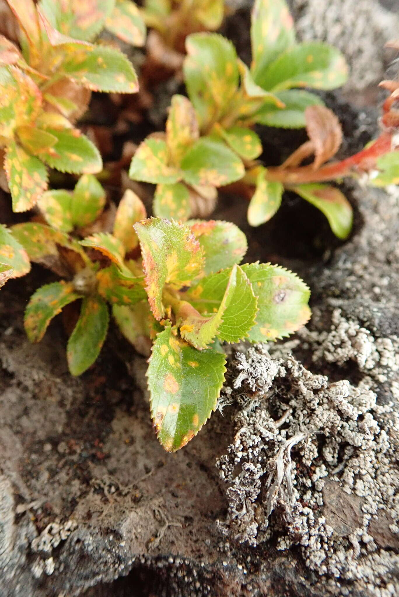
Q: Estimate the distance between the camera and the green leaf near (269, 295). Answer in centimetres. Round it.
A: 9cm
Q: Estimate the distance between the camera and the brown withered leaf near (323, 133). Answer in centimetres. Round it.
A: 11cm
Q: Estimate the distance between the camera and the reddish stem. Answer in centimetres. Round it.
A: 11cm
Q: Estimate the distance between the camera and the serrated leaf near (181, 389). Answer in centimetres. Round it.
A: 8cm
